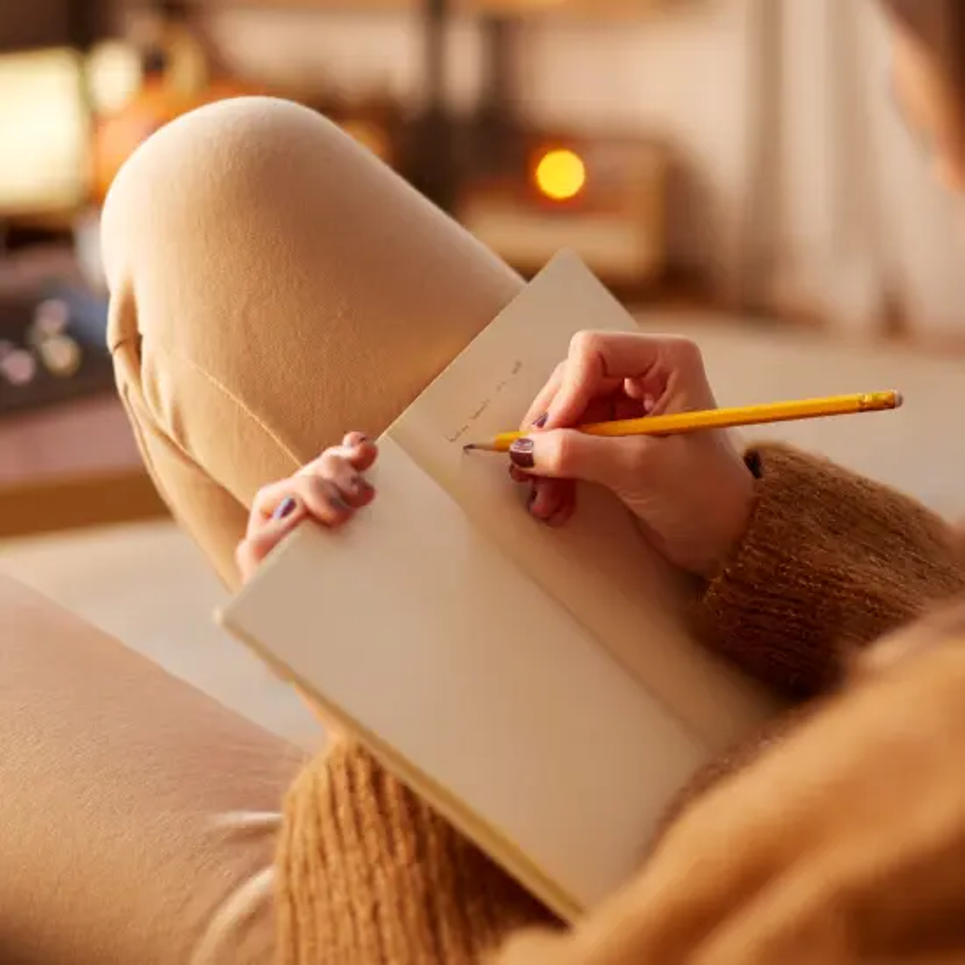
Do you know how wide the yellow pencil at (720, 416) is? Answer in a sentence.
That'd be about 7 mm.
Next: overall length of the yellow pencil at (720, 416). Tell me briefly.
About 170 mm.
